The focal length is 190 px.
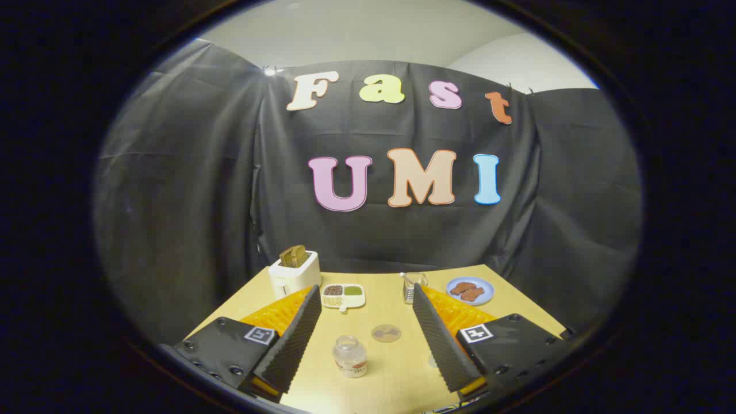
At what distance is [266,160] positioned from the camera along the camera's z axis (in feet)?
2.605

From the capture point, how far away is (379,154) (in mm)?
833

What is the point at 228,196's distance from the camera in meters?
0.699

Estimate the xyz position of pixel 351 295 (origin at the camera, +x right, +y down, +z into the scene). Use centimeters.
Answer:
(-7.7, 32.7, 60.6)

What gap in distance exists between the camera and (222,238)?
26.65 inches

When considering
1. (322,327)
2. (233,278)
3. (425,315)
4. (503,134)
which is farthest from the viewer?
(503,134)

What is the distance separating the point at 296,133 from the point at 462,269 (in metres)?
1.130

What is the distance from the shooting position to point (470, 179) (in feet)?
2.826

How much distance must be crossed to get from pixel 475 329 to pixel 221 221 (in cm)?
97.5

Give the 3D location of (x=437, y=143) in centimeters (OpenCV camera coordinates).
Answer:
(31.8, -40.2, 83.3)

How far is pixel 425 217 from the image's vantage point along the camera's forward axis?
35.03 inches

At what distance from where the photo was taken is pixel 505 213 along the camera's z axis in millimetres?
856

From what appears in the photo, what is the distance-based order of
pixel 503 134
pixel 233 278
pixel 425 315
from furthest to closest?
pixel 503 134 → pixel 233 278 → pixel 425 315

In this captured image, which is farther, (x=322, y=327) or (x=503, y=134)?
(x=503, y=134)

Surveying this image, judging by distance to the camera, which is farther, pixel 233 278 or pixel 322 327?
pixel 233 278

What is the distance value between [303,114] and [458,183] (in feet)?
2.929

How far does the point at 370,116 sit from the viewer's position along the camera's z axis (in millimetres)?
797

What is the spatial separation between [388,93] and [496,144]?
2.205 ft

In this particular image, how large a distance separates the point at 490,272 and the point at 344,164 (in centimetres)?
92.1

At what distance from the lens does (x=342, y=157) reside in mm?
835

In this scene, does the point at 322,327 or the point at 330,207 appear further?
the point at 330,207

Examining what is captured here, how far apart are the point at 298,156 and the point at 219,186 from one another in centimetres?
42.5

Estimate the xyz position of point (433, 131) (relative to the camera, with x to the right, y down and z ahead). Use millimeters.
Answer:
(301, -472, 824)
